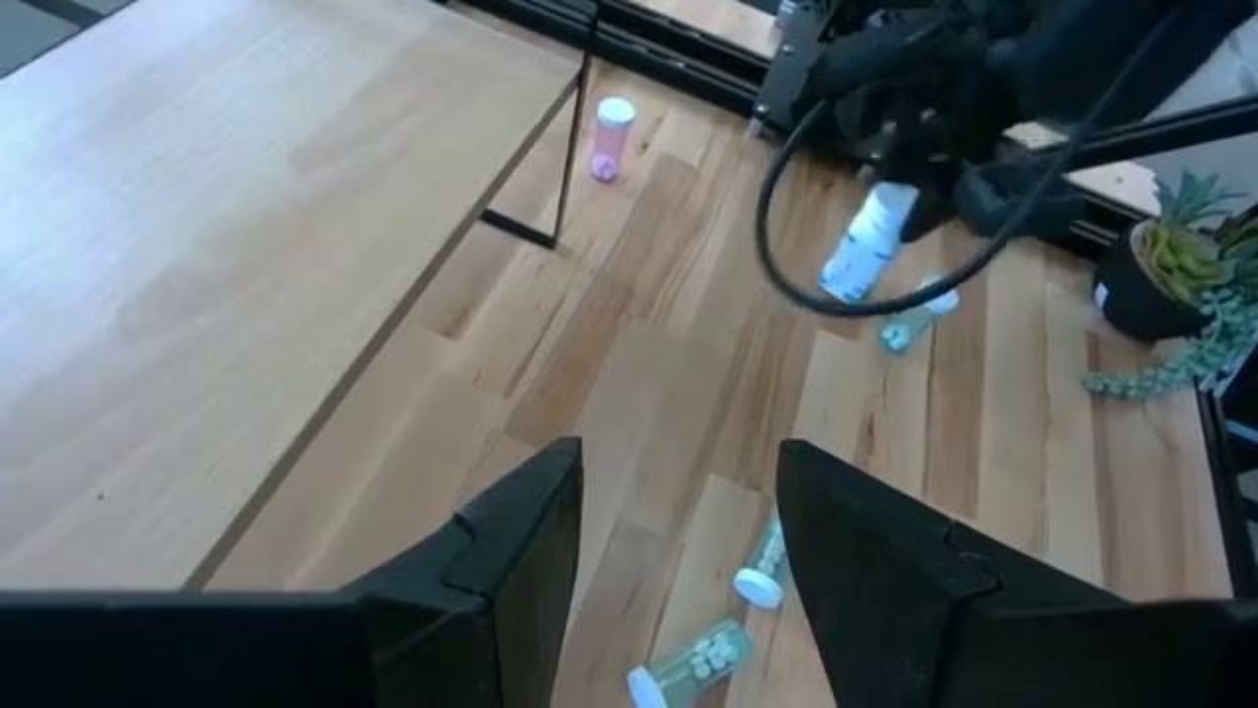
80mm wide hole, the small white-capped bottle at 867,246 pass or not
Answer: yes
